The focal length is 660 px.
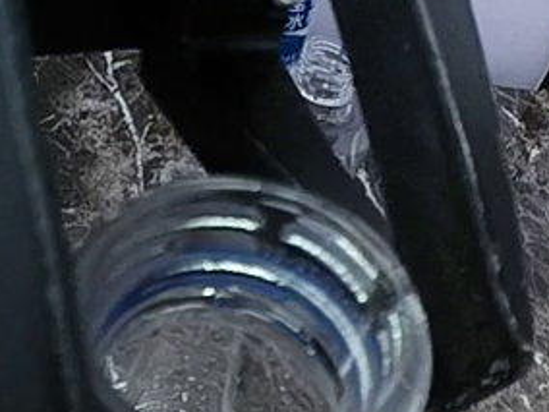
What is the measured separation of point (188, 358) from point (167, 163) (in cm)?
41.0

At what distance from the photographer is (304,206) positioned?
6.7cm

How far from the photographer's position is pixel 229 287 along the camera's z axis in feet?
0.220

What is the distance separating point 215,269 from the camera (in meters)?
0.066

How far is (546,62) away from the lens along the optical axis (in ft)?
2.411

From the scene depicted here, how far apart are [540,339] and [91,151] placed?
35.3 cm

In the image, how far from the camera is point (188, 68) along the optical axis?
90 millimetres

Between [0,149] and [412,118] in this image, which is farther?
[412,118]

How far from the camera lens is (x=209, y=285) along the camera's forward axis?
67 mm

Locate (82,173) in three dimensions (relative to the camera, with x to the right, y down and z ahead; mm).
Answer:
(-133, -22, 444)

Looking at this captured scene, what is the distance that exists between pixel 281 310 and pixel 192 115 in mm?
36

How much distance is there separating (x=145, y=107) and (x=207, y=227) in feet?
1.498

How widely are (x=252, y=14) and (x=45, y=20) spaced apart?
0.108ft

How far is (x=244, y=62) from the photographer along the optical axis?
93 mm

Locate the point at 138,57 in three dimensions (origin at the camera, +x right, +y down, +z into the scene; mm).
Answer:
(-115, -127, 546)

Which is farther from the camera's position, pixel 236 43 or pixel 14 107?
pixel 236 43

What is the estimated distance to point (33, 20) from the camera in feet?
0.314

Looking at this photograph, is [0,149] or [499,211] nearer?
[0,149]

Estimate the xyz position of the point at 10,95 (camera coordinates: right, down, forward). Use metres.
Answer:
(-0.013, -0.005, 0.030)

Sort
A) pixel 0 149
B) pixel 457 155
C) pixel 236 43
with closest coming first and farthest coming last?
pixel 0 149
pixel 457 155
pixel 236 43

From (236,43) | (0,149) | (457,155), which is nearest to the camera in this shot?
(0,149)

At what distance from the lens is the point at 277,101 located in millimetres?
89
